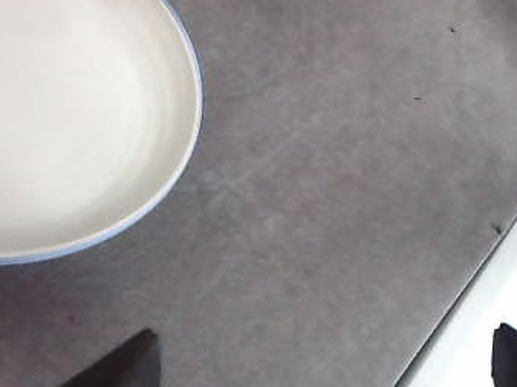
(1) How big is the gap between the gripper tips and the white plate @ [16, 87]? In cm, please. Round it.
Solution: 26 cm.
